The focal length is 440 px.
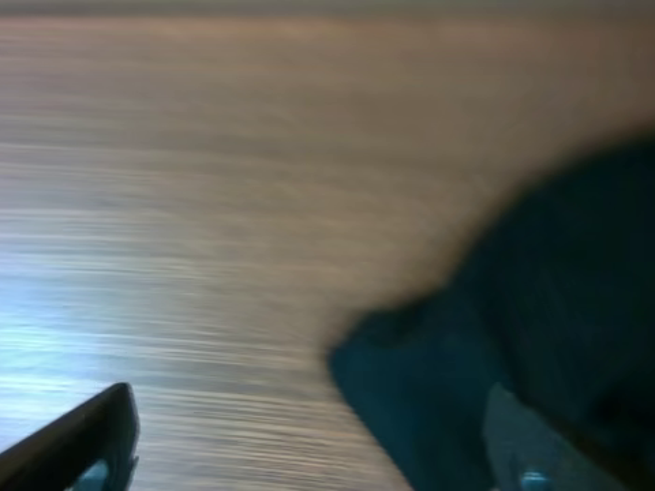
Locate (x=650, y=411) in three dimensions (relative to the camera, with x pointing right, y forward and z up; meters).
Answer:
(0.148, 0.203, -0.076)

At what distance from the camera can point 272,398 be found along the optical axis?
215 mm

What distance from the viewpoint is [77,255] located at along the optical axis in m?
0.239

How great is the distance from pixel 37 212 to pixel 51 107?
0.231ft

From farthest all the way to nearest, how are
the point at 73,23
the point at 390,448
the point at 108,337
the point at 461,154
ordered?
the point at 73,23, the point at 461,154, the point at 108,337, the point at 390,448

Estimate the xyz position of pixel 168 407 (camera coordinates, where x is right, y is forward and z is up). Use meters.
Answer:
(-0.078, 0.214, -0.079)

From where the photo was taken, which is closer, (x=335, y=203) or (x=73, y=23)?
(x=335, y=203)

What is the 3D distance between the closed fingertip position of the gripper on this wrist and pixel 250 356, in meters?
0.133

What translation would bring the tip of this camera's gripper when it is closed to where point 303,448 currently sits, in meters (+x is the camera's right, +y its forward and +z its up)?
(-0.010, 0.113, -0.061)

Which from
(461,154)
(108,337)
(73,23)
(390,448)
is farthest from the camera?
(73,23)

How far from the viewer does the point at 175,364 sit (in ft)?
0.724

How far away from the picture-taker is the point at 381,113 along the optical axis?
262 millimetres

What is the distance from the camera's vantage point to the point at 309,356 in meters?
0.220

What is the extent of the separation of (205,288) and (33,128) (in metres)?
0.152

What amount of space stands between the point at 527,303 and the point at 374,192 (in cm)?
9.6

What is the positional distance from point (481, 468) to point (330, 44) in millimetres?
249

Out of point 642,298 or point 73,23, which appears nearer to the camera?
point 642,298

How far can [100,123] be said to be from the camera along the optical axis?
0.264 m

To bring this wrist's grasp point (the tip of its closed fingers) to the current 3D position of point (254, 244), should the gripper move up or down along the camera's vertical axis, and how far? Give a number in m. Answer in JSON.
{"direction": "up", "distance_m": 0.035}

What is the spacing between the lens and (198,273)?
235mm

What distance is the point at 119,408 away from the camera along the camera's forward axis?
8.5 cm

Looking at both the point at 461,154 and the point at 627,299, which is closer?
the point at 627,299

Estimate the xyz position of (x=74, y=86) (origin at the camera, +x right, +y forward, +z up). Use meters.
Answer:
(-0.159, 0.273, 0.100)

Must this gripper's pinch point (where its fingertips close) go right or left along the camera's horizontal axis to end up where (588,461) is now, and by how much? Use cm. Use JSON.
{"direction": "right", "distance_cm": 3.9}

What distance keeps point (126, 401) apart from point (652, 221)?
24.4 cm

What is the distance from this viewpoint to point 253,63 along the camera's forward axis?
10.83 inches

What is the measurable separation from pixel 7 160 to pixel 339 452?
0.251 meters
